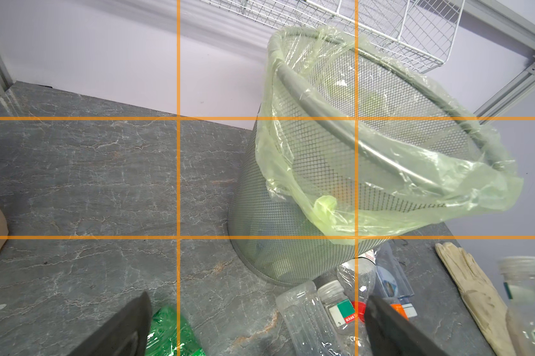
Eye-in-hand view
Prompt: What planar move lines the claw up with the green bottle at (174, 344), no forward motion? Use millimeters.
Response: Approximately 90 mm to the left and 181 mm down.

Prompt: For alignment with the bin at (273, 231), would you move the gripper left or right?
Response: My answer: right.

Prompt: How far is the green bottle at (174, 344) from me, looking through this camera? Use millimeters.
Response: About 254 mm.

